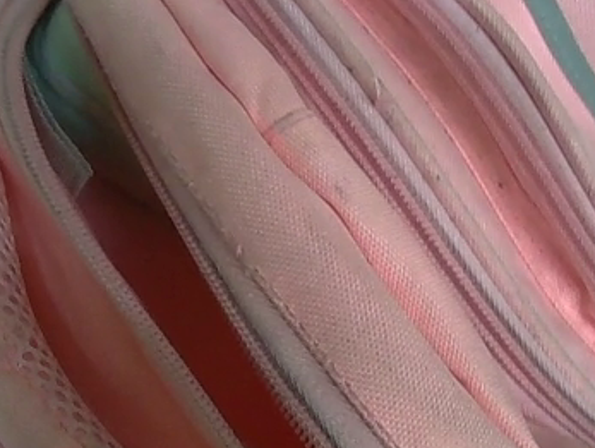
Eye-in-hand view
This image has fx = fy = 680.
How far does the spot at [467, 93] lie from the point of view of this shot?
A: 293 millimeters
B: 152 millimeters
B
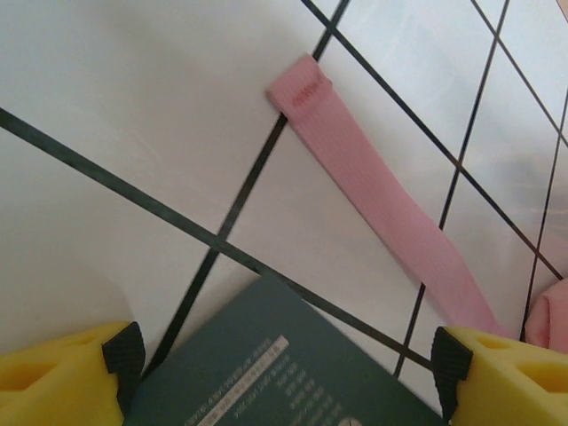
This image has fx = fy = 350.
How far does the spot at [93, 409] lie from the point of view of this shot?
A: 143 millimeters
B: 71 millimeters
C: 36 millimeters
B
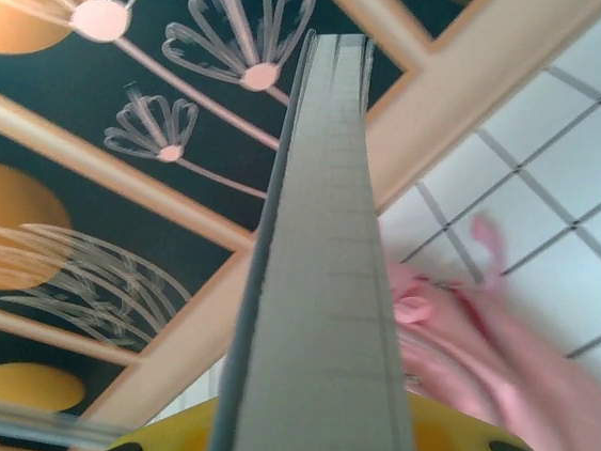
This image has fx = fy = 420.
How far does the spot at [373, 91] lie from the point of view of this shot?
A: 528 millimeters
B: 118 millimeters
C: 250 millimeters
A
